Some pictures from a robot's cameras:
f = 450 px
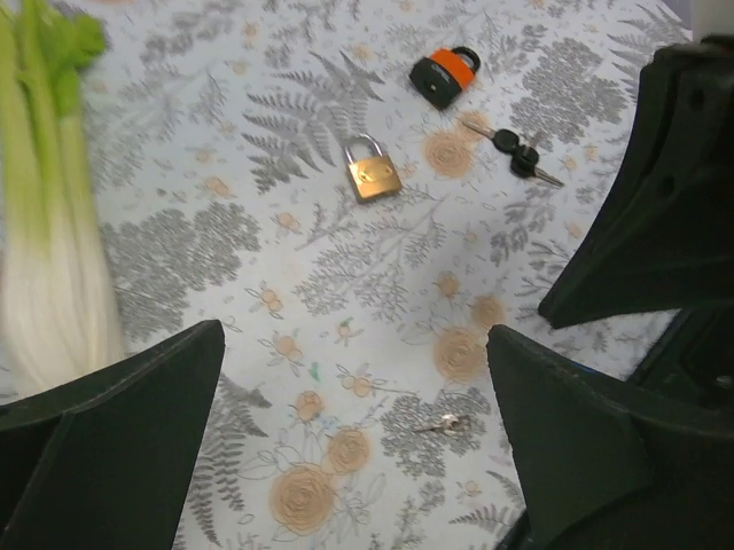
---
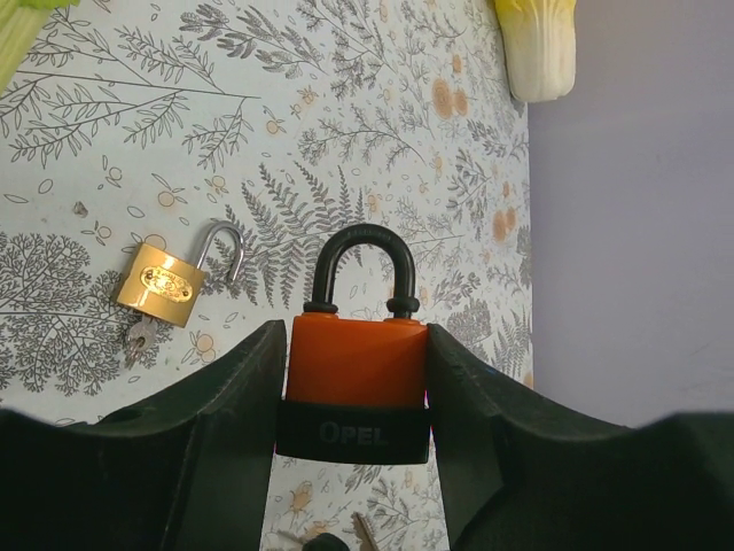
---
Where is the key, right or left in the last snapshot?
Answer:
Left
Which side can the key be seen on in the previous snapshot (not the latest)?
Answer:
Right
